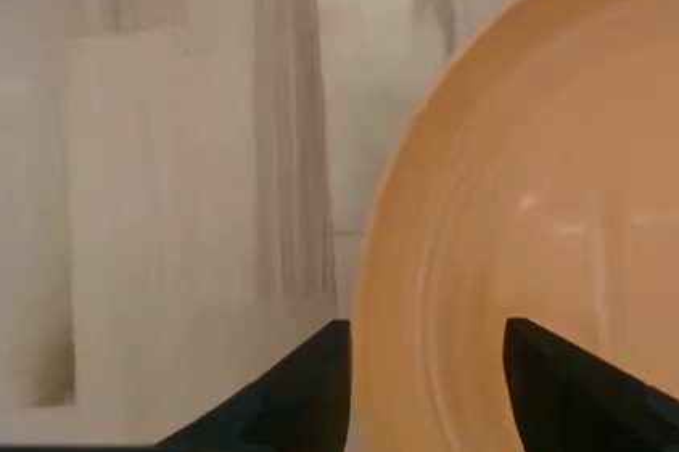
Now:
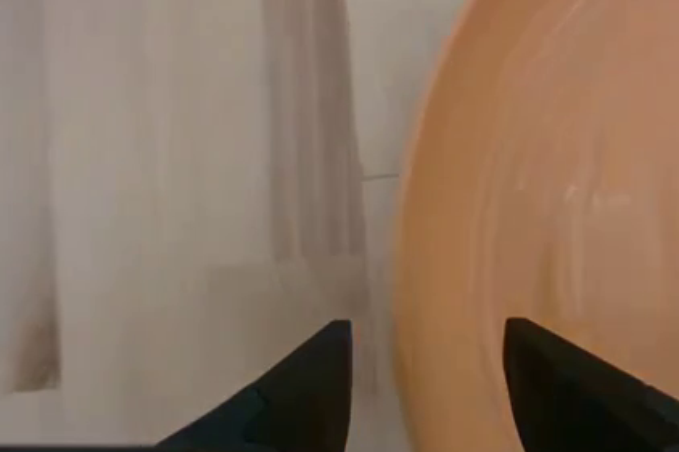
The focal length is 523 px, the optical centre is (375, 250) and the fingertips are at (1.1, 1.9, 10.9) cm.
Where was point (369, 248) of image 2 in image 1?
[338, 289]
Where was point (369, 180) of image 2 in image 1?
[340, 236]
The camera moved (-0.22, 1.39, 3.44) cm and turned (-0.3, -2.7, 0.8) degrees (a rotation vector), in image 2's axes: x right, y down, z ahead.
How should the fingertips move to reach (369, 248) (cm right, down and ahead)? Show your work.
Match in image 1: (338, 289)
Lens distortion: small
Without the rotation = (338, 289) rotated by (0.3, 2.7, -0.8) degrees = (363, 287)
Disparity in y = 287 - 248 = 39 px
Pixels from centre = 287 - 250 = 37 px
Depth = (focal length * move down - pixels from centre * move ahead) / disparity = (523 * 1.39 - 37 * 3.44) / 39 = (726.97 - 127.28) / 39 = 599.69 / 39 = 15.4 cm
Right of the camera = (x - centre x) * depth / focal length = (369 - 375) * 15.4 / 523 = -0.2 cm
Down from the camera = (y - centre y) * depth / focal length = (248 - 250) * 15.4 / 523 = -0.1 cm
Offset = (right, down, depth) - fingertips = (-0.2, -0.1, 15.4) - (1.1, 1.9, 10.9) = (-1.3, -2.0, 4.5) cm
Between the fingers? no
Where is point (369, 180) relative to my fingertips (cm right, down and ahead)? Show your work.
Match in image 1: (340, 236)
Lens distortion: small
Without the rotation = (340, 236) rotated by (0.3, 2.7, -0.8) degrees = (364, 234)
Disparity in y = 234 - 180 = 54 px
Pixels from centre = 234 - 250 = -16 px
Depth = (focal length * move down - pixels from centre * move ahead) / disparity = (523 * 1.39 - (-16) * 3.44) / 54 = (726.97 - (-55.04)) / 54 = 782.01 / 54 = 14.5 cm
Right of the camera = (x - centre x) * depth / focal length = (369 - 375) * 14.5 / 523 = -0.2 cm
Down from the camera = (y - centre y) * depth / focal length = (180 - 250) * 14.5 / 523 = -1.9 cm
Offset = (right, down, depth) - fingertips = (-0.2, -1.9, 14.5) - (1.1, 1.9, 10.9) = (-1.3, -3.8, 3.6) cm
Between the fingers? no
